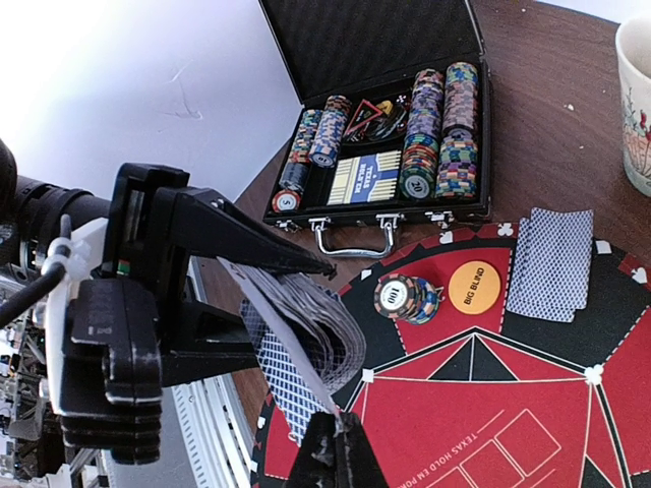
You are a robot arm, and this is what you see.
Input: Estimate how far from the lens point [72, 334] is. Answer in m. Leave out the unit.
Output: 0.060
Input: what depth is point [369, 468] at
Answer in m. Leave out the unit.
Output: 0.062
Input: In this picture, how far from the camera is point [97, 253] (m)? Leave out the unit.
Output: 0.115
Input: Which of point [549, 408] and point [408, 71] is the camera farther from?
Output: point [408, 71]
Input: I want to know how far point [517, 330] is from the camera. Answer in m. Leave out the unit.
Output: 0.251
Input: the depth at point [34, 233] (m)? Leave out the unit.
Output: 0.117
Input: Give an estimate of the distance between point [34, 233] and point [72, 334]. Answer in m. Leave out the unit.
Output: 0.099
